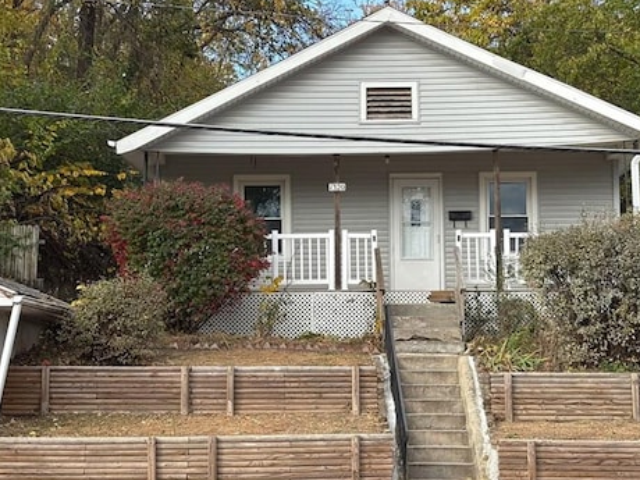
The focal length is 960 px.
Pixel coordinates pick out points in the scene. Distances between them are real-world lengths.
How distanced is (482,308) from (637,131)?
13.8 feet

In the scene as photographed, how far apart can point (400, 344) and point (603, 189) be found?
6217mm

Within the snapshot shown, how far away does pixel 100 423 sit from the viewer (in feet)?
37.5

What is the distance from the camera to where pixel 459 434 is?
37.6 feet

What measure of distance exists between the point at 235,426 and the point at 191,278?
12.1ft

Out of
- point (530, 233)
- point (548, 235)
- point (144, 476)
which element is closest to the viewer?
point (144, 476)

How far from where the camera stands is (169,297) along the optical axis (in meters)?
14.5

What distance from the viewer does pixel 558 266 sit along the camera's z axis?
12828 mm

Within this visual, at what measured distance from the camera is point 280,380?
1199cm

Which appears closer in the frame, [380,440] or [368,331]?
[380,440]

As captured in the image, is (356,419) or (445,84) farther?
(445,84)

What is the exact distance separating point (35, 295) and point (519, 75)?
8981 millimetres

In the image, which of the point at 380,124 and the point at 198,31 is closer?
the point at 380,124

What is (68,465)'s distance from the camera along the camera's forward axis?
10.3m

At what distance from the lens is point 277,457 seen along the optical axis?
10358mm

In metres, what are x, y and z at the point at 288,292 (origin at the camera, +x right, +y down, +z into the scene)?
(-0.52, 0.87, 15.86)

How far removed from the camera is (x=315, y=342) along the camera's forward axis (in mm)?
14590

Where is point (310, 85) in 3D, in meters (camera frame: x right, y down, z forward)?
(-0.16, -2.74, 16.99)

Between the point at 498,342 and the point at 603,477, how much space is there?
3.90 m

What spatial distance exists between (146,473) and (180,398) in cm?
174

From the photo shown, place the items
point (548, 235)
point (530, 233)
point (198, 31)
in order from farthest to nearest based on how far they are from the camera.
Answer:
point (198, 31), point (530, 233), point (548, 235)

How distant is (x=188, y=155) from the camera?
17439mm

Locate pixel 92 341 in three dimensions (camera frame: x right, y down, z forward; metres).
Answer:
(-3.00, 1.34, 12.74)
